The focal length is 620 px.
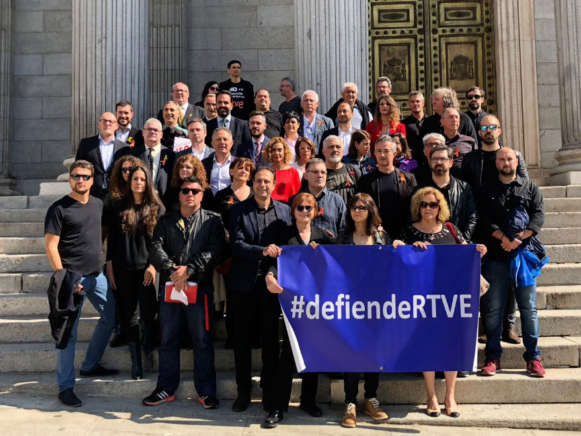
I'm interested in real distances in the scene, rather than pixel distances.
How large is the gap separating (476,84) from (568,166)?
4.19m

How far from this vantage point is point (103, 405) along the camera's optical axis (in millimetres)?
5780

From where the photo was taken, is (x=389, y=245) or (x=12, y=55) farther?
(x=12, y=55)

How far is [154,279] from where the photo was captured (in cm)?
605

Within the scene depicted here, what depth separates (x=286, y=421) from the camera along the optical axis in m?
5.39

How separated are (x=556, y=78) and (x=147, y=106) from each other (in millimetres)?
8506

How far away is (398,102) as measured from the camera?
1361 cm

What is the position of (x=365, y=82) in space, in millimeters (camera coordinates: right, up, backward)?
(1267, 2297, -10466)

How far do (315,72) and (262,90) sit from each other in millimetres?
1463

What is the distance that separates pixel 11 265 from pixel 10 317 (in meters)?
1.10

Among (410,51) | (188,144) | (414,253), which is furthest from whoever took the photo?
(410,51)

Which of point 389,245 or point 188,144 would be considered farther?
point 188,144

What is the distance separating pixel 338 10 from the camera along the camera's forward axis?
32.7 ft

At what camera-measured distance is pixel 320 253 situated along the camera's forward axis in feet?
18.2

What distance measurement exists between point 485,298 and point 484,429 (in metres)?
1.33

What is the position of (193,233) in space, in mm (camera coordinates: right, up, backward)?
(-915, -149, -5855)

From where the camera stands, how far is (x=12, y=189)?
13564 mm

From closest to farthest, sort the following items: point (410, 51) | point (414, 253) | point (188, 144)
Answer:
point (414, 253) → point (188, 144) → point (410, 51)

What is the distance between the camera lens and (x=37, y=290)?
773 centimetres

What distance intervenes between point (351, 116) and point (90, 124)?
4.77 m

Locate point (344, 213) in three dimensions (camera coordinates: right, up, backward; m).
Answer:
(0.53, 0.05, -6.02)

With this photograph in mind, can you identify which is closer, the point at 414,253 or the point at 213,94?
the point at 414,253

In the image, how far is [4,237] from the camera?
8814 mm
